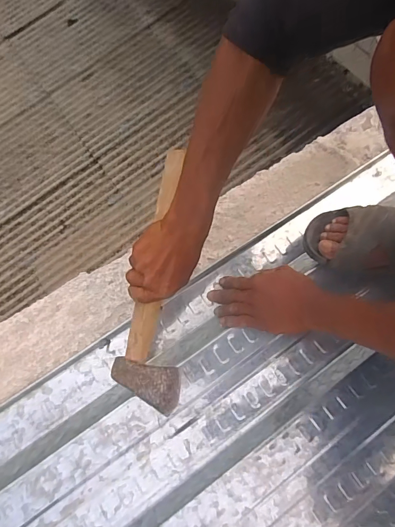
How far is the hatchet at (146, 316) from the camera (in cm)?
51.0
